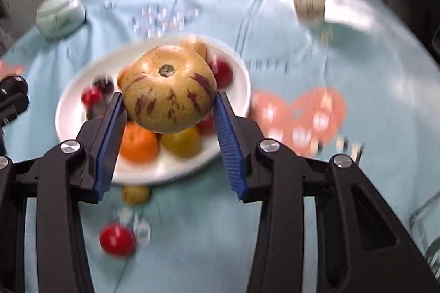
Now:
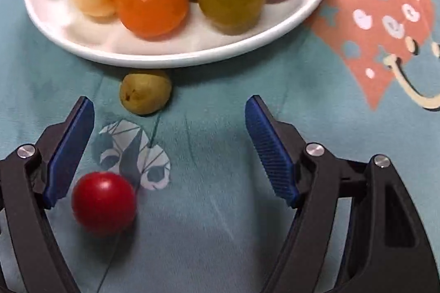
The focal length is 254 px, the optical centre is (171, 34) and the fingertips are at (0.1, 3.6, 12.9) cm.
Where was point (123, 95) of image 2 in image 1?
[122, 195]
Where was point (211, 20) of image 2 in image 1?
[171, 152]
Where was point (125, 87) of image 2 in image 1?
[124, 191]
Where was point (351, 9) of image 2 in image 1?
[268, 132]
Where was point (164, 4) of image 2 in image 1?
[143, 147]
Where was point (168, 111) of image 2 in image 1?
[149, 204]
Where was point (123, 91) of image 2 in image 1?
[122, 193]
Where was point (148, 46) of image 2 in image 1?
[136, 169]
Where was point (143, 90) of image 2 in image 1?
[133, 193]
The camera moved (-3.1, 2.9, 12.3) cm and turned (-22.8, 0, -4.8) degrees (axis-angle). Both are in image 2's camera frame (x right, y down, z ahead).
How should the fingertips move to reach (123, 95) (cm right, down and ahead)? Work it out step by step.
Same point in image 1: (122, 195)
Lens distortion: too large to triangulate
Estimated depth ≈ 12.9 cm
Right of the camera ≈ -2.6 cm
Down from the camera ≈ 3.2 cm
Offset = (right, down, depth) - fingertips = (-2.6, 3.2, 12.9) - (0.1, 3.6, 12.9) = (-2.7, -0.4, 0.0) cm
Between the fingers? maybe
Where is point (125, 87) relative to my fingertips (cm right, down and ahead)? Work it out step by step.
Same point in image 1: (124, 191)
Lens distortion: too large to triangulate
Estimated depth ≈ 12.9 cm
Right of the camera = (x - centre x) × depth / focal length = (125 - 171) × 12.9 / 254 = -2.3 cm
Down from the camera = (y - centre y) × depth / focal length = (87 - 34) × 12.9 / 254 = 2.7 cm
Offset = (right, down, depth) - fingertips = (-2.3, 2.7, 12.9) - (0.1, 3.6, 12.9) = (-2.4, -0.9, 0.0) cm
Between the fingers? maybe
